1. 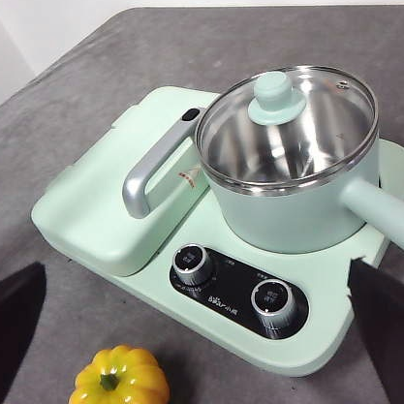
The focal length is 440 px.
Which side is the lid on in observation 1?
Right
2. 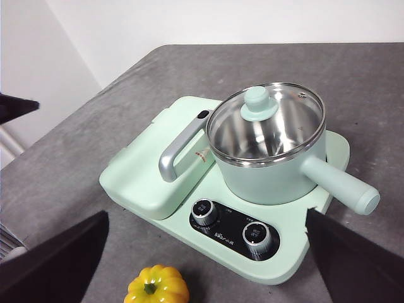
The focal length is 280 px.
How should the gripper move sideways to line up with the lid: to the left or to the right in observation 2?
Right
